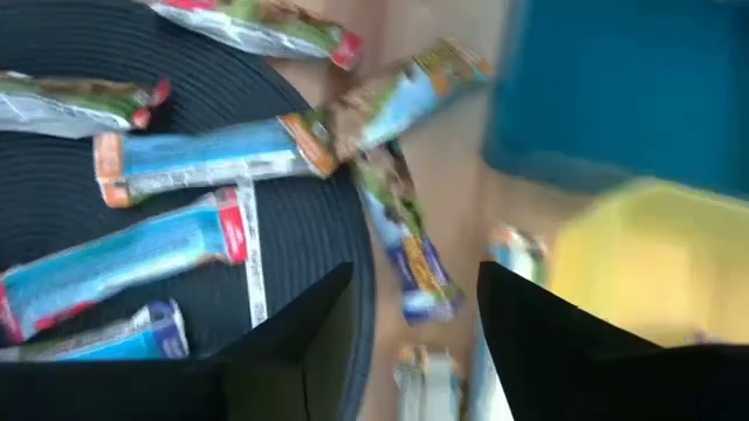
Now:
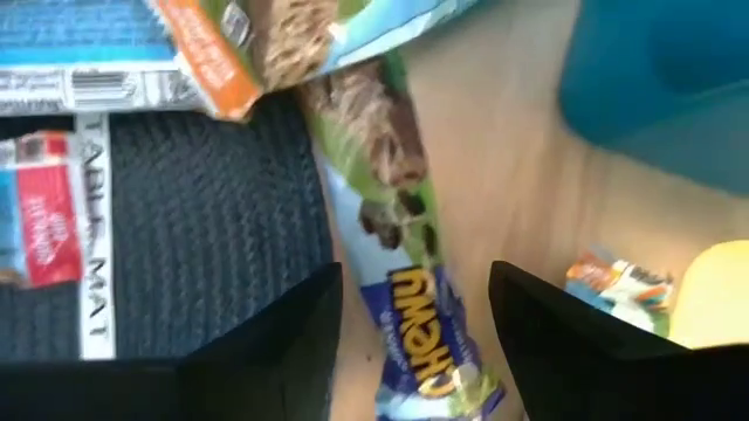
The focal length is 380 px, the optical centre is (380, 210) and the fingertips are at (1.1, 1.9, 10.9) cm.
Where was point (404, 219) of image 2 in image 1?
[404, 212]
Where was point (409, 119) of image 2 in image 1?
[403, 167]
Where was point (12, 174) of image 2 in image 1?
[217, 211]
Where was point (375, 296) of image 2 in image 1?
[393, 254]
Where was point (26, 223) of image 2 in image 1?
[225, 233]
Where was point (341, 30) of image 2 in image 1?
[368, 132]
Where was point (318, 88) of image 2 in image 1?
[361, 161]
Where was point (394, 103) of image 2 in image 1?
[395, 159]
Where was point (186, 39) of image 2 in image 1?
[299, 140]
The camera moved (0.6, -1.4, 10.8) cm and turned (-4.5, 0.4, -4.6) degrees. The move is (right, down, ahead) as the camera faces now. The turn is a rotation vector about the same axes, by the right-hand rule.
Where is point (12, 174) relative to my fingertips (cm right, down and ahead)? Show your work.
Match in image 1: (217, 211)
Lens distortion: small
Without the rotation = (217, 211) rotated by (4.5, -0.4, 4.6) degrees = (215, 168)
Parallax in x = 215 - 12 = 203 px
Pixels from centre = 215 - 380 = -165 px
Depth = (focal length × move right - pixels from centre × move ahead) / parallax = (380 × 0.6 - (-165) × 10.8) / 203 = (228 - (-1782)) / 203 = 2010 / 203 = 9.9 cm
Right of the camera = (x - centre x) × depth / focal length = (12 - 380) × 9.9 / 380 = -9.6 cm
Down from the camera = (y - centre y) × depth / focal length = (174 - 210) × 9.9 / 380 = -0.9 cm
Offset = (right, down, depth) - fingertips = (-9.6, -0.9, 9.9) - (1.1, 1.9, 10.9) = (-10.7, -2.8, -1.0) cm
Between the fingers? no
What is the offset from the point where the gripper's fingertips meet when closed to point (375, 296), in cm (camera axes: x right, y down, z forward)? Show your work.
Match in image 1: (393, 254)
Lens distortion: small
Without the rotation = (393, 254) rotated by (4.5, -0.4, 4.6) degrees = (388, 225)
Parallax in y = 225 - 296 = -71 px
Pixels from centre = 225 - 210 = 15 px
Depth = (focal length × move down - pixels from centre × move ahead) / parallax = (380 × (-1.4) - 15 × 10.8) / (-71) = (-532 - 162) / (-71) = -694 / (-71) = 9.8 cm
Right of the camera = (x - centre x) × depth / focal length = (375 - 380) × 9.8 / 380 = -0.1 cm
Down from the camera = (y - centre y) × depth / focal length = (296 - 210) × 9.8 / 380 = 2.2 cm
Offset = (right, down, depth) - fingertips = (-0.1, 2.2, 9.8) - (1.1, 1.9, 10.9) = (-1.2, 0.3, -1.1) cm
Between the fingers? yes
